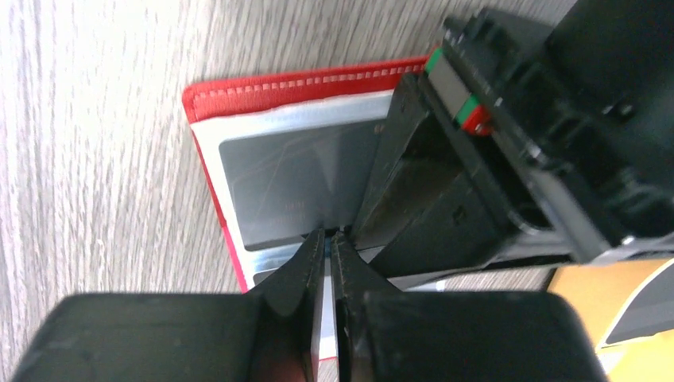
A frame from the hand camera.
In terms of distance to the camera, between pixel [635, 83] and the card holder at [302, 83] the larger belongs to the card holder at [302, 83].
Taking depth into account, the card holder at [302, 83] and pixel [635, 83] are 90 mm apart.
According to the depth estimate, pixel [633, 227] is 63 mm from the camera.
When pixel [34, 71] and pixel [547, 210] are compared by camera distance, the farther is pixel [34, 71].
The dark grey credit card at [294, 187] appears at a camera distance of 134 mm.
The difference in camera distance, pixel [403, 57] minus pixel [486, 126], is 40 mm.
